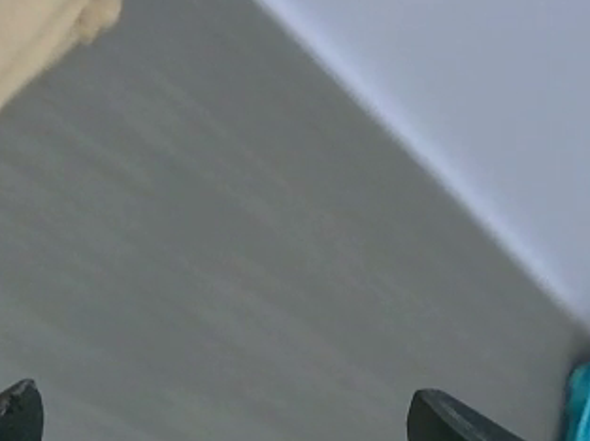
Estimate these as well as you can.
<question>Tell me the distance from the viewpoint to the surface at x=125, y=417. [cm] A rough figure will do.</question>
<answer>Roughly 43 cm from the viewpoint.</answer>
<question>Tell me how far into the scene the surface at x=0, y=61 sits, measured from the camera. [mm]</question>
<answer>That's 406 mm.</answer>
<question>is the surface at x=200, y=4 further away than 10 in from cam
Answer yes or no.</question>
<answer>Yes.</answer>
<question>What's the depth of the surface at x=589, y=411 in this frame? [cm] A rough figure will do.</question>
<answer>77 cm.</answer>
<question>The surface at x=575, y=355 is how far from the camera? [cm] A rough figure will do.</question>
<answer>It's about 83 cm away.</answer>
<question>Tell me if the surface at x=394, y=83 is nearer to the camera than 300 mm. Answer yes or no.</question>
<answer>No.</answer>
